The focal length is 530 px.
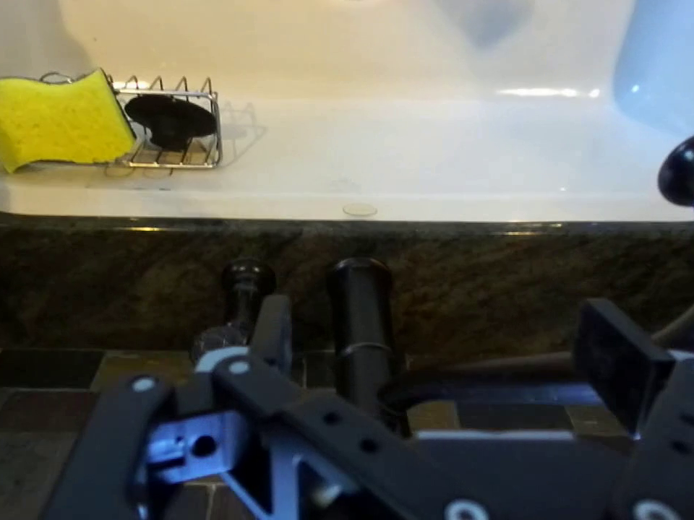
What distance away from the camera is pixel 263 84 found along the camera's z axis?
0.60 m

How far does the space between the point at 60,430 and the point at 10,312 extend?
0.415 feet

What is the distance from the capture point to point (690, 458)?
0.272ft

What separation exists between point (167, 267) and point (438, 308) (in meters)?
0.25

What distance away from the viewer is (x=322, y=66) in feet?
1.94

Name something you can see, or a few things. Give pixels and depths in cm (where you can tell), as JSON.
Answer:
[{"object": "short dark fixture", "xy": [247, 289], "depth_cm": 44.9}, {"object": "wire caddy", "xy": [182, 165]}, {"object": "yellow sponge", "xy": [52, 119], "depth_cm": 43.6}]

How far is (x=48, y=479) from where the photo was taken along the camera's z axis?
1.330ft

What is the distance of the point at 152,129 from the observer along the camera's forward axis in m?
0.48

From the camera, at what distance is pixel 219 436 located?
0.12 meters

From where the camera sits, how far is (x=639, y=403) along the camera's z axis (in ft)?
0.43

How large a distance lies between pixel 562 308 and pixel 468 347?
9.6 cm

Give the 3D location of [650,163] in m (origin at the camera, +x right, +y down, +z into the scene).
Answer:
(0.300, -0.096, 0.537)

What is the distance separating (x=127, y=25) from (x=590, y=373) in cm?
57.0

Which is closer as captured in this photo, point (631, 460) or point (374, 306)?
point (631, 460)

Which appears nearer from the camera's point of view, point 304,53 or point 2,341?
point 2,341

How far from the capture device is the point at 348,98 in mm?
608

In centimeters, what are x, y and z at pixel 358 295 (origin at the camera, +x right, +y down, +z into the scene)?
(1.0, 2.9, 43.9)

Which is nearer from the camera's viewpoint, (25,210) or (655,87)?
(25,210)
